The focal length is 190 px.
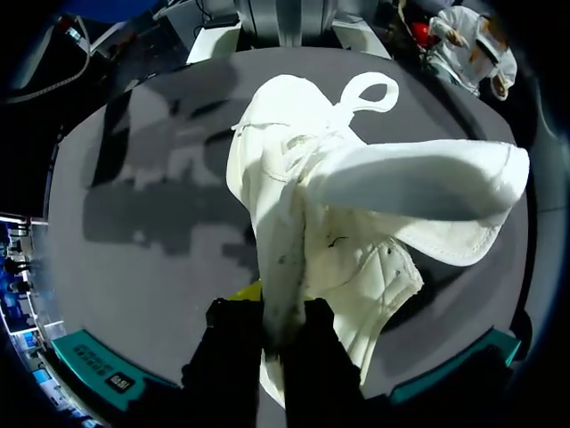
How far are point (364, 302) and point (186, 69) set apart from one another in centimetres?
45.9

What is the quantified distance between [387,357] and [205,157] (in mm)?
392

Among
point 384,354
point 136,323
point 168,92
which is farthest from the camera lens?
point 168,92

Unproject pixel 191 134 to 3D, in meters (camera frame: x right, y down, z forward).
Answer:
(-0.124, -0.113, 0.231)

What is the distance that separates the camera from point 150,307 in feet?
0.701

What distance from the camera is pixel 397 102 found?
215 mm

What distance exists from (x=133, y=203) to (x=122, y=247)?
76 mm

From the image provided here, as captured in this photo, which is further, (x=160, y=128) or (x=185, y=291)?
(x=160, y=128)

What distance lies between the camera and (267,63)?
23.4 centimetres

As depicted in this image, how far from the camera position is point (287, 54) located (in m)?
0.233

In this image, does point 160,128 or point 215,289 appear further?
point 160,128

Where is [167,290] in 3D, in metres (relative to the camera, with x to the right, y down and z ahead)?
(-0.155, 0.107, 0.215)

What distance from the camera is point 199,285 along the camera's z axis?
0.213 metres

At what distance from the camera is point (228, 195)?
0.220m

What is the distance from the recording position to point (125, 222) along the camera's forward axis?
0.229 meters

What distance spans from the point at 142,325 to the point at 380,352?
0.379m

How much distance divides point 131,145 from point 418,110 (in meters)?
0.493

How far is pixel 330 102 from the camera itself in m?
0.220

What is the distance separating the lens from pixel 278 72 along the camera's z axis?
231mm

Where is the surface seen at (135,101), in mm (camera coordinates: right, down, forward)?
(-296, -232, 252)

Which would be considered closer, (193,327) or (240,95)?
(193,327)

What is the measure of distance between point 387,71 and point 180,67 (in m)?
0.390

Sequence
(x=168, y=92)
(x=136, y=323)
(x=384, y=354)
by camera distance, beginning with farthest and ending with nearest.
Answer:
1. (x=168, y=92)
2. (x=136, y=323)
3. (x=384, y=354)
